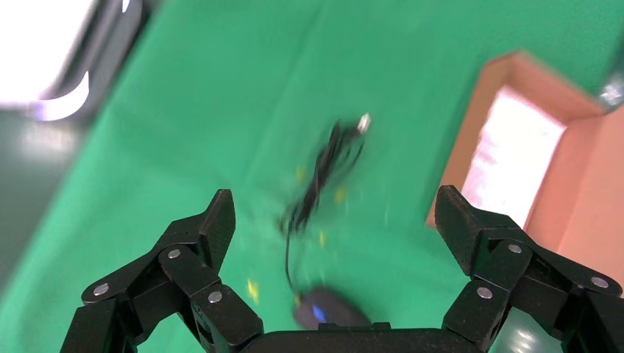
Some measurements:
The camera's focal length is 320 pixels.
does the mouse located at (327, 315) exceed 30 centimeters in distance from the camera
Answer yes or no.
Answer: yes
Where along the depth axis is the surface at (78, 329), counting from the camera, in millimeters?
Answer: It's roughly 75 millimeters from the lens.
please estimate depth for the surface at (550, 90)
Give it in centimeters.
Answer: It's roughly 43.1 centimeters from the lens.
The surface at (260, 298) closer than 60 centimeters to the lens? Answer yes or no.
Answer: yes
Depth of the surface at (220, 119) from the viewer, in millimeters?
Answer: Its depth is about 343 millimeters.
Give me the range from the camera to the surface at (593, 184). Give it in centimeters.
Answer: The surface at (593, 184) sits about 42.0 centimeters away.
